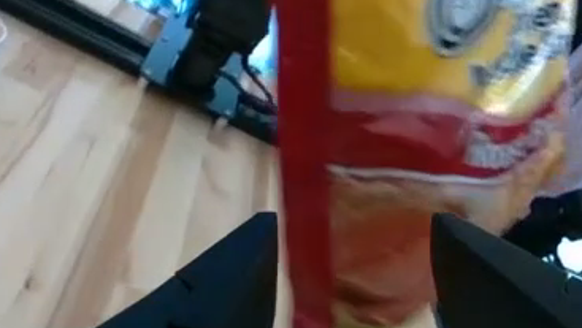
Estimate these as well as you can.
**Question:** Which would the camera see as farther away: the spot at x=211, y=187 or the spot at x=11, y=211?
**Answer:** Looking at the spot at x=211, y=187 and the spot at x=11, y=211, the one further back is the spot at x=211, y=187.

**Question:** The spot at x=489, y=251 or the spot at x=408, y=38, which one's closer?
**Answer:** Between the spot at x=408, y=38 and the spot at x=489, y=251, the one more in the foreground is the spot at x=489, y=251.

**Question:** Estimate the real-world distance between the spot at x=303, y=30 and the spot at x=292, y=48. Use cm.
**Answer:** The spot at x=303, y=30 and the spot at x=292, y=48 are 0.4 centimeters apart.

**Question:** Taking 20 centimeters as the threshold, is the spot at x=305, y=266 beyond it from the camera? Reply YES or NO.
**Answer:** NO

